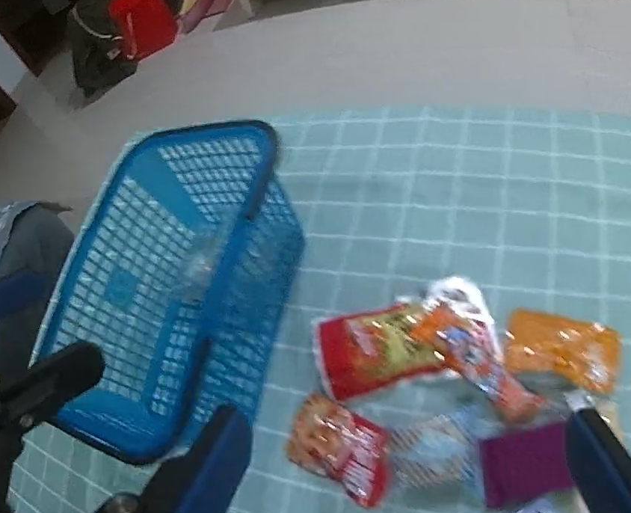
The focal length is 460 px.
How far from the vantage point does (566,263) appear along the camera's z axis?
0.310m

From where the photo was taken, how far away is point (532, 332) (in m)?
0.292

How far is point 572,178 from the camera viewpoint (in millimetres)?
343

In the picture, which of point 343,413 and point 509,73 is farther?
point 509,73

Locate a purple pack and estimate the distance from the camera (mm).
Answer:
(525,465), 246 mm

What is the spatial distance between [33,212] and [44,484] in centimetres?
52.6

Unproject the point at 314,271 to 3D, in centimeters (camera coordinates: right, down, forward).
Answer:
(-0.1, 1.3, 38.7)

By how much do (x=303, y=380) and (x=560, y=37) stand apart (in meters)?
1.167

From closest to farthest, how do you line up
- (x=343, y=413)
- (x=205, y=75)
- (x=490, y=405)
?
1. (x=490, y=405)
2. (x=343, y=413)
3. (x=205, y=75)

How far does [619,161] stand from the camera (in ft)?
1.098

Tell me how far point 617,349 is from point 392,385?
16.5cm

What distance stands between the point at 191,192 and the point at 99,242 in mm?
106

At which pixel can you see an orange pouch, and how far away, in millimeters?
[566, 345], 278 millimeters

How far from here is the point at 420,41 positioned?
46.04 inches

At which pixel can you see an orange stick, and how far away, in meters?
[480, 364], 0.282 meters

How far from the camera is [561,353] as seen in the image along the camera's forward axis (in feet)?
0.906

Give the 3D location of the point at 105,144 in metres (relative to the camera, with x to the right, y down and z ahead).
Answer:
(-0.775, -0.404, 1.503)

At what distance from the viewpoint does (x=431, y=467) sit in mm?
273

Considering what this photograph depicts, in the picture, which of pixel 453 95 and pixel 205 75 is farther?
pixel 205 75

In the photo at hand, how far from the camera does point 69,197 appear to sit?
1.431m

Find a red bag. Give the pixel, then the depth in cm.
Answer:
(375, 353), 31.7 cm
